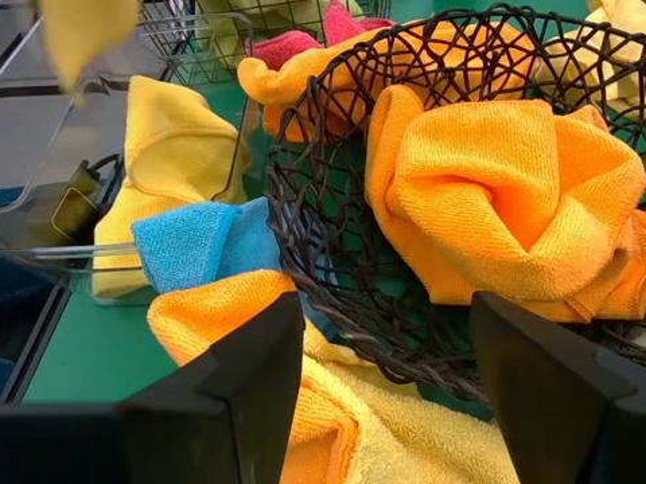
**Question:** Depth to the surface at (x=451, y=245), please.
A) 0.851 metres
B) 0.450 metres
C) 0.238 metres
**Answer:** C

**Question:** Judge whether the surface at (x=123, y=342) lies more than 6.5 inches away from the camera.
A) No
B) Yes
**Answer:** B

